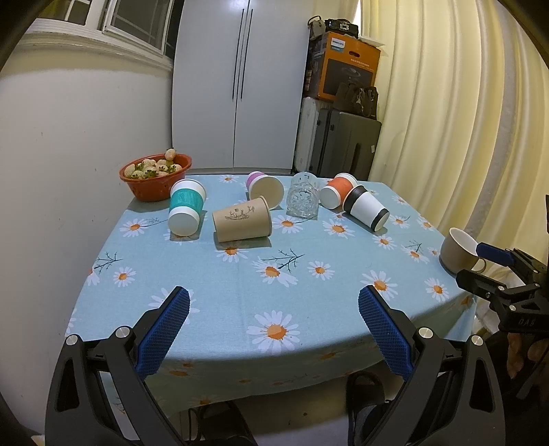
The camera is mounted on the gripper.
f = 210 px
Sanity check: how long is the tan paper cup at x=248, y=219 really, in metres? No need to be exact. 0.09 metres
